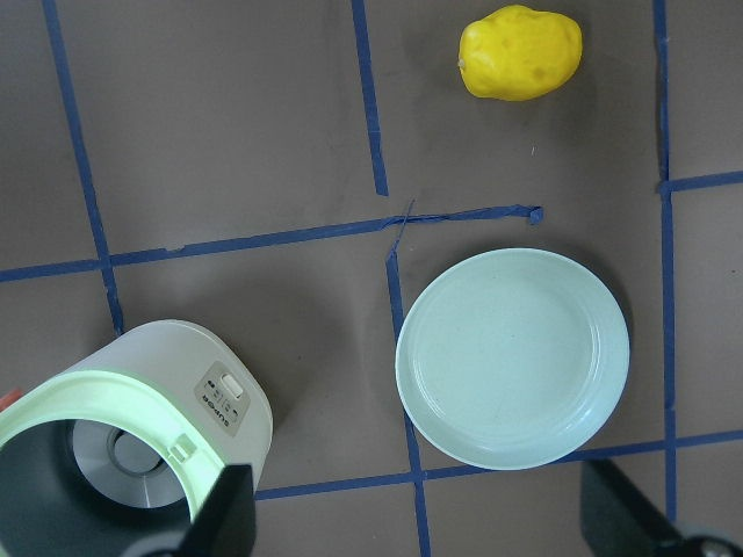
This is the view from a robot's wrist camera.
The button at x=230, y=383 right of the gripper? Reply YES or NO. NO.
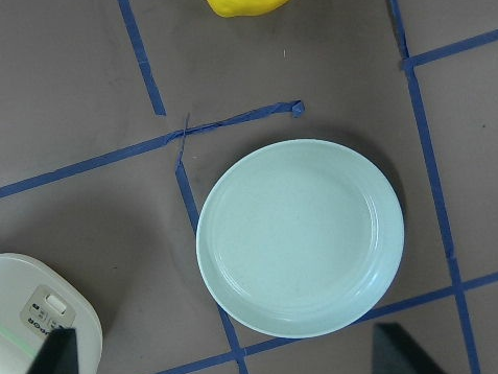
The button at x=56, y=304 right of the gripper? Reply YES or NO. NO.
